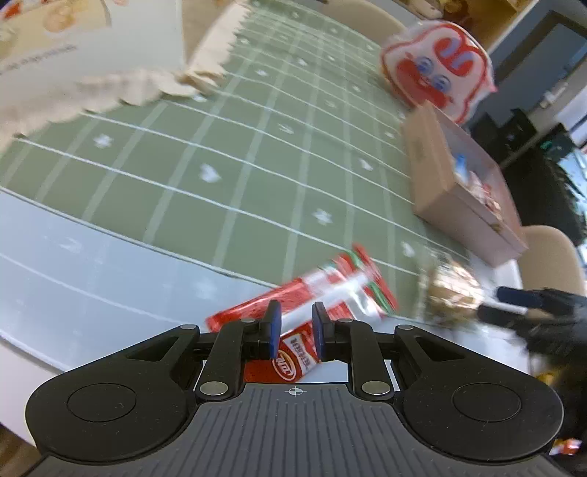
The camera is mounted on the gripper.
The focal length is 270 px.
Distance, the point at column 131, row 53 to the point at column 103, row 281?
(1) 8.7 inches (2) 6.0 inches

1

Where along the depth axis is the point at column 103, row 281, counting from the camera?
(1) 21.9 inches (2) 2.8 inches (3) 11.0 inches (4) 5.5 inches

4

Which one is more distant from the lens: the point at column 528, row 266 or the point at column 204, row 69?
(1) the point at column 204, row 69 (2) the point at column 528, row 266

2

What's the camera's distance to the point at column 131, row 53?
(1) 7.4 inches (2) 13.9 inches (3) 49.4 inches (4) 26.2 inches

1

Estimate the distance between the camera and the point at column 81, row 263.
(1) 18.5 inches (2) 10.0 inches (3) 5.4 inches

3

